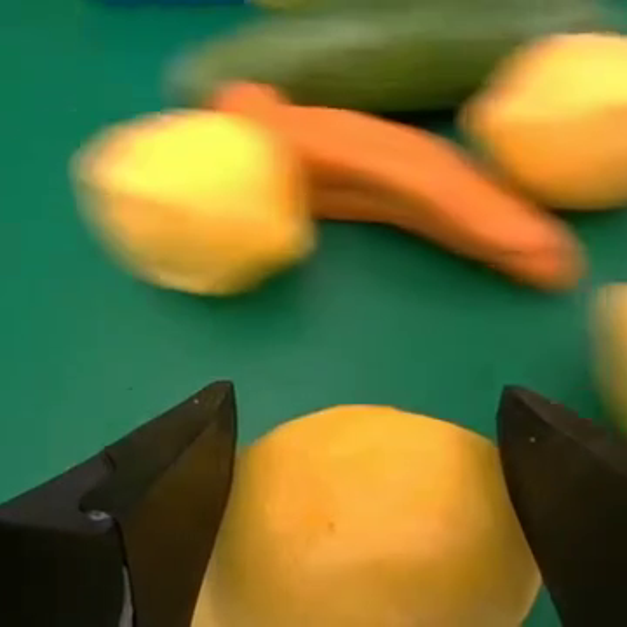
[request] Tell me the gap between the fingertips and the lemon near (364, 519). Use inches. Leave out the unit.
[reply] 0.8
